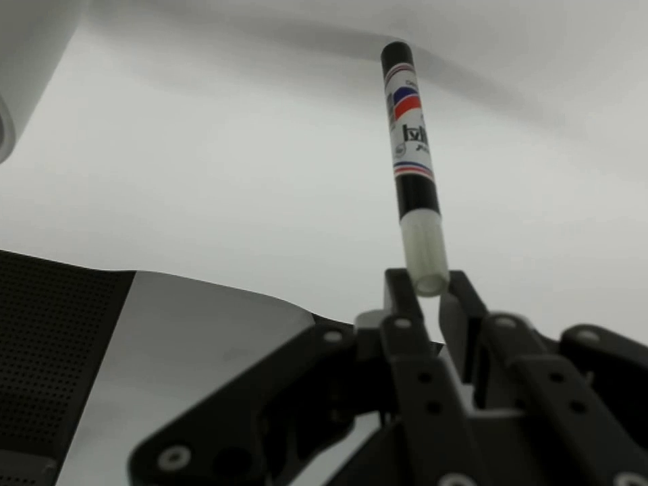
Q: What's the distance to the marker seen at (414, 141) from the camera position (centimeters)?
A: About 19.5 centimeters.
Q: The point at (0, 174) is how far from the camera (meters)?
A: About 0.399 meters.
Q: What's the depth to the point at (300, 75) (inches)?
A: About 10.8 inches.
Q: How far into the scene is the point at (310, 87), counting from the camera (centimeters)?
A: About 27.9 centimeters.
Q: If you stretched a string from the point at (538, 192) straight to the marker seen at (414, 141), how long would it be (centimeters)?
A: About 17.3 centimeters.
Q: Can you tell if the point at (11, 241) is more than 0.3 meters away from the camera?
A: Yes.
